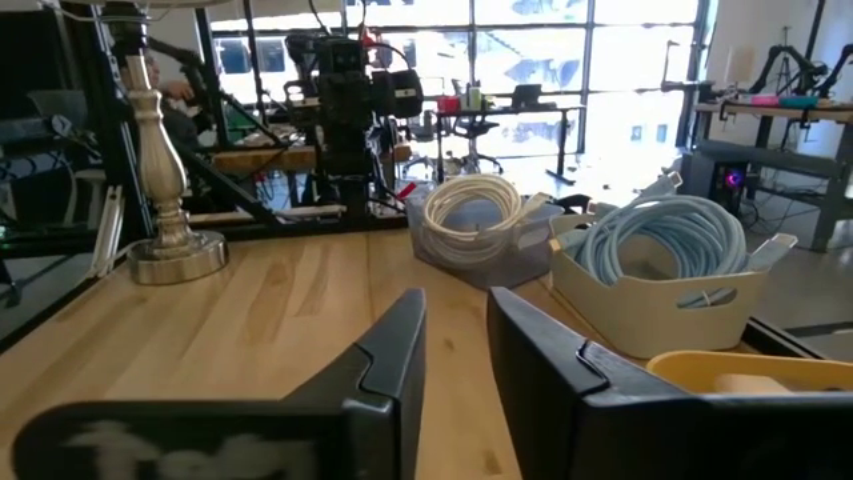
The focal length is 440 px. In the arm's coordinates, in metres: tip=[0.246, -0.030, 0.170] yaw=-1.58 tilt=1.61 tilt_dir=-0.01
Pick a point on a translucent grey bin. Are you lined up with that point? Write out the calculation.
Translucent grey bin: pixel (520, 264)
Spot straight below the gripper: below the picture
Offset right in the picture ≈ 0.097 m
Offset up in the picture ≈ 0.405 m
Picture right, in the arm's axes = (cos(yaw), sin(yaw)) = (cos(-1.58), sin(-1.58)) = (-0.009, -1.000)
Picture up, in the arm's axes = (-sin(yaw), cos(yaw)) = (1.000, -0.009)
Move = offset right × picture right + offset up × picture up = 0.097 × (-0.009, -1.000) + 0.405 × (1.000, -0.009) = (0.404, -0.101) m
Target = tip + move = (0.246, -0.030) + (0.404, -0.101) = (0.650, -0.131) m
Distance to move = √(0.404² + (-0.101)²) = 0.416 m
Lined up (within 0.02 m)? 0.416 ≥ 0.02, so no
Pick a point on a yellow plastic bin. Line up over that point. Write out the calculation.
Yellow plastic bin: pixel (709, 372)
Spot straight below the gripper: below the picture
Offset right in the picture ≈ 0.156 m
Offset up in the picture ≈ 0.126 m
Picture right, in the arm's axes = (cos(yaw), sin(yaw)) = (cos(-1.58), sin(-1.58)) = (-0.009, -1.000)
Picture up, in the arm's axes = (-sin(yaw), cos(yaw)) = (1.000, -0.009)
Move = offset right × picture right + offset up × picture up = 0.156 × (-0.009, -1.000) + 0.126 × (1.000, -0.009) = (0.125, -0.157) m
Target = tip + move = (0.246, -0.030) + (0.125, -0.157) = (0.371, -0.187) m
Distance to move = √(0.125² + (-0.157)²) = 0.201 m
Already lined up (within 0.02 m)? 0.201 ≥ 0.02, so no
